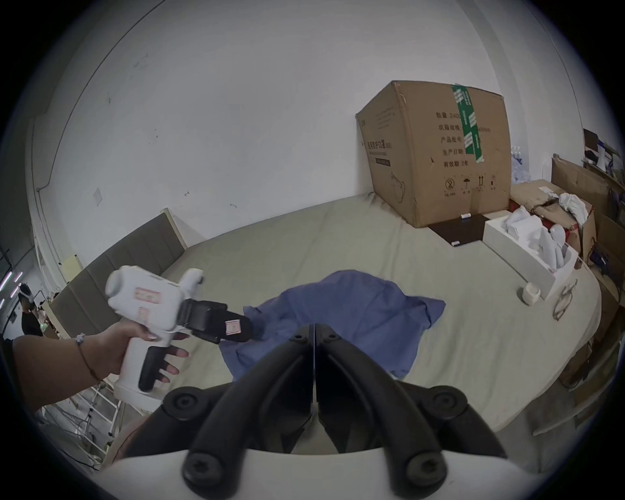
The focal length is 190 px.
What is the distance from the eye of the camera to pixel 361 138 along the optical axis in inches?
37.77

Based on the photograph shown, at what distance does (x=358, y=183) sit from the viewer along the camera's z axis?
110.1 cm

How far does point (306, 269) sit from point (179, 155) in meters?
1.27

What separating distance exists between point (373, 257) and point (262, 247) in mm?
493

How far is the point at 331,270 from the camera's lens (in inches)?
20.13

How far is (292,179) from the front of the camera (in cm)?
109.8

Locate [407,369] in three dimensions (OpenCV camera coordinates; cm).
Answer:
(14.5, 18.1, 21.8)

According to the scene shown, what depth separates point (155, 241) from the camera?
100.5 cm

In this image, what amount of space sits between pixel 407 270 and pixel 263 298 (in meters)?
0.39

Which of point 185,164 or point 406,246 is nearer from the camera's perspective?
point 406,246

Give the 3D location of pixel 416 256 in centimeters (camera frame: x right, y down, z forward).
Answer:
(28.6, 1.9, 45.5)

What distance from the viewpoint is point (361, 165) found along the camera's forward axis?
104.3 centimetres

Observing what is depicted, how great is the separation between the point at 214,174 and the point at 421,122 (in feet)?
3.93

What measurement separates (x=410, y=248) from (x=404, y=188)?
256mm

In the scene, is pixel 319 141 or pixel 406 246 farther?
pixel 319 141

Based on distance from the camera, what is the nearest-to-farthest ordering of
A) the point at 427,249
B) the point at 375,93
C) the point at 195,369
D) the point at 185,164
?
the point at 195,369 → the point at 427,249 → the point at 375,93 → the point at 185,164

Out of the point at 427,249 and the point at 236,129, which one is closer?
the point at 427,249

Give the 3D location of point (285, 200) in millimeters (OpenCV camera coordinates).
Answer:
(-171, -323, 1168)

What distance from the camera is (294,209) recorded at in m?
1.20

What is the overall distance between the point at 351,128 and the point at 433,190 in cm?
69.6

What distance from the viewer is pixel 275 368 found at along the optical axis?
0.07 metres

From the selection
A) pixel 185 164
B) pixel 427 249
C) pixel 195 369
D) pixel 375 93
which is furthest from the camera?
pixel 185 164

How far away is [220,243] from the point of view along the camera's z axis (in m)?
1.08
